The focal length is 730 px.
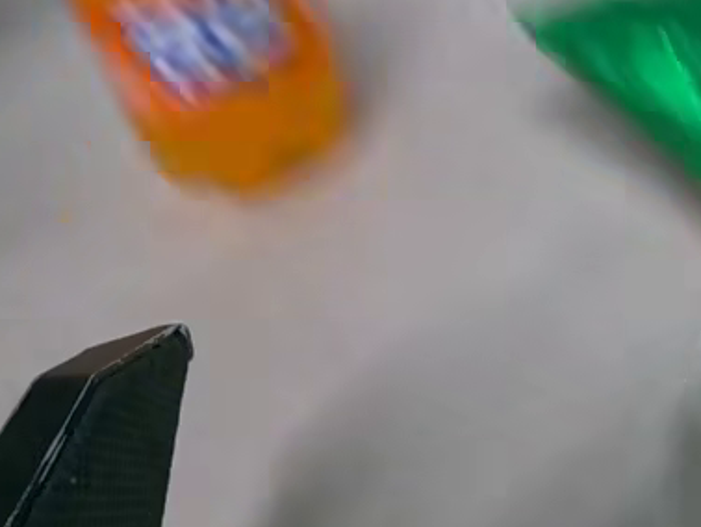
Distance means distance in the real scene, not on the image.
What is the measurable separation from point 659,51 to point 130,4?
11.4cm

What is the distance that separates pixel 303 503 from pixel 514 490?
1.36 inches

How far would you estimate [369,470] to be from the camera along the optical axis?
4.82 inches

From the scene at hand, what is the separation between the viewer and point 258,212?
0.18 metres

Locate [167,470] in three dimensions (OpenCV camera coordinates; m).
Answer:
(-0.022, 0.025, 0.089)

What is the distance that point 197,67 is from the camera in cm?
17.1

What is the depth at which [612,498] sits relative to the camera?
0.11m

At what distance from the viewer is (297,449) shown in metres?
0.13

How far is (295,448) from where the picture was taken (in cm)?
12.6

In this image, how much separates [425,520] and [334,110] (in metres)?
0.11

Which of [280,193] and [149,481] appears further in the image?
[280,193]

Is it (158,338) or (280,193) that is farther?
(280,193)

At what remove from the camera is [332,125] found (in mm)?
191

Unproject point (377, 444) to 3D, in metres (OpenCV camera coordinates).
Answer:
(0.005, 0.031, 0.125)

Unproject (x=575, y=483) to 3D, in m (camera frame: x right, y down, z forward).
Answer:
(0.035, 0.034, 0.110)

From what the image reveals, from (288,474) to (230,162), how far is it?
89 millimetres

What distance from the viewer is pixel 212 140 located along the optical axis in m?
0.18

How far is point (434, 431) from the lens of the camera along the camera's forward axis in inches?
4.92

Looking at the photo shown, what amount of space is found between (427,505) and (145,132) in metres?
0.12

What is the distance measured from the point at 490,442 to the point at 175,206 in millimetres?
104
